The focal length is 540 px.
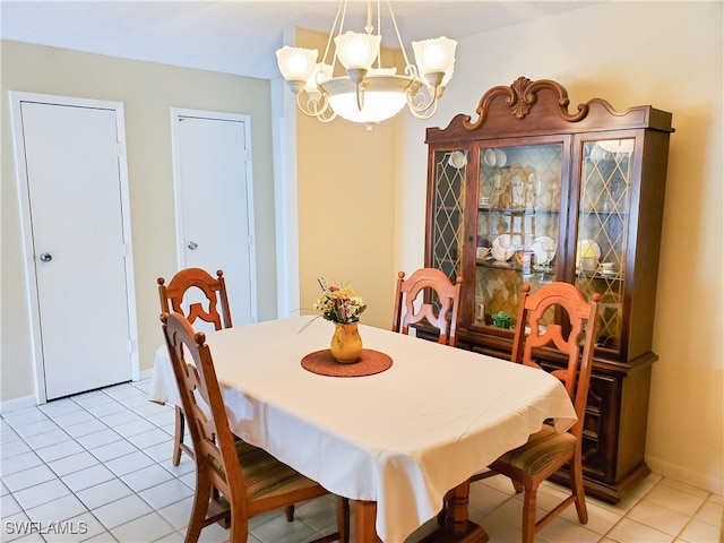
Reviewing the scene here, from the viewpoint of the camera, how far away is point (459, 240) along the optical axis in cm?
316

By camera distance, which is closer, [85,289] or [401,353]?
[401,353]

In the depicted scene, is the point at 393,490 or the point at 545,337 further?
the point at 545,337

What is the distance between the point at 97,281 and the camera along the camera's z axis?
3.90m

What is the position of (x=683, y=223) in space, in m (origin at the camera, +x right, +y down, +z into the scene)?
(1.56, -0.23, 2.61)

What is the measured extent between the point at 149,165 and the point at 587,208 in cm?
310

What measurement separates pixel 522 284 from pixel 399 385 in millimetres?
1306

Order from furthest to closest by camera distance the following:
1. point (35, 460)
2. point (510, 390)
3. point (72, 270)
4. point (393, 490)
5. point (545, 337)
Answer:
point (72, 270), point (35, 460), point (545, 337), point (510, 390), point (393, 490)

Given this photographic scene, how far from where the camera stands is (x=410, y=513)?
4.94 feet

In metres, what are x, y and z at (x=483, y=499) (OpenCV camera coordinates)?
(0.59, 1.10, 2.60)

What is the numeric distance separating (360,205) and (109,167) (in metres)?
1.83

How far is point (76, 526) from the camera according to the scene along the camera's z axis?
2369 millimetres

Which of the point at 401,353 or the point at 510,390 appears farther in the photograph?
the point at 401,353

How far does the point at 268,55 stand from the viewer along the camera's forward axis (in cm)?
377

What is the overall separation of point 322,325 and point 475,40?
6.68 feet

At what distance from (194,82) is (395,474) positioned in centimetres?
366

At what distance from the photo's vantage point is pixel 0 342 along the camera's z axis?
3.55 metres

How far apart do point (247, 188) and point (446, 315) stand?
8.37ft

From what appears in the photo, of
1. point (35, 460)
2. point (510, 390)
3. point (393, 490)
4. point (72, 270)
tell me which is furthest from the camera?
point (72, 270)

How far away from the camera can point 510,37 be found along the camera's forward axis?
3199mm

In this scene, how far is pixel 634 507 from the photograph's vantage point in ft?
8.26

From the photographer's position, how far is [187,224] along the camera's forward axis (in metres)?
4.29

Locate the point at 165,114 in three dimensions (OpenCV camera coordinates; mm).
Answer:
(-1492, -1191, 4082)
